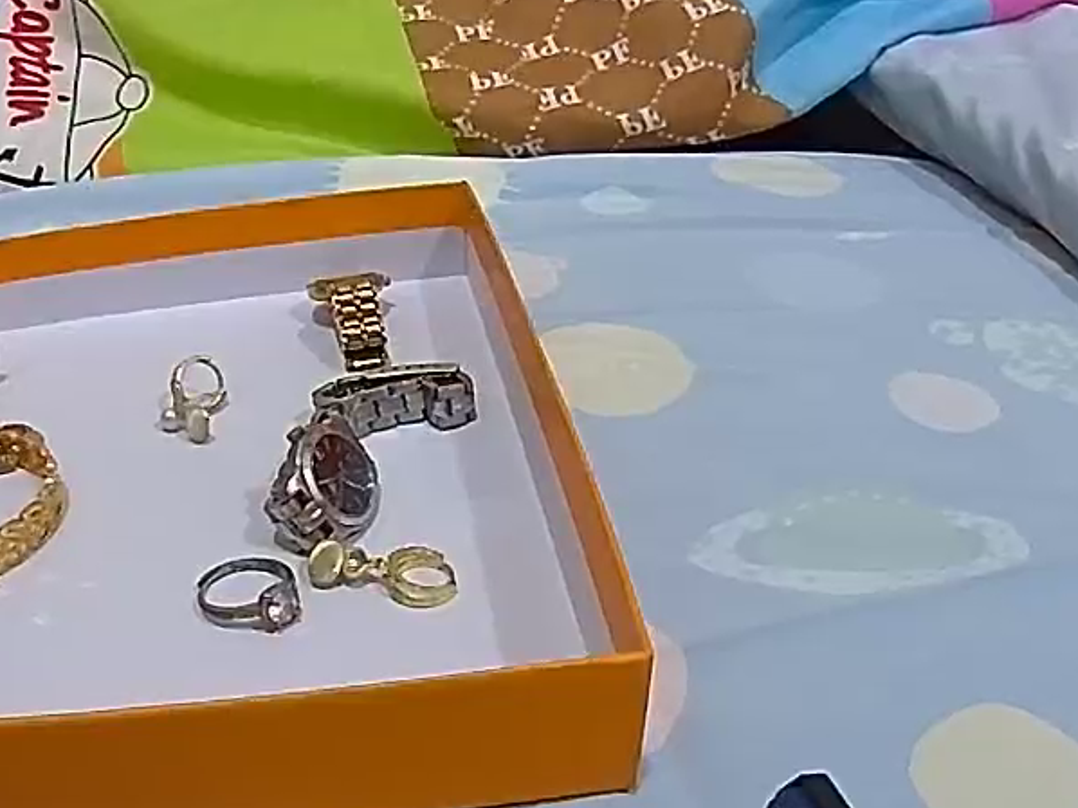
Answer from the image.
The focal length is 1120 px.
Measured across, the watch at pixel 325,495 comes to 2.6 cm.
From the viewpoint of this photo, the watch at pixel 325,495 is 23.7 cm away.
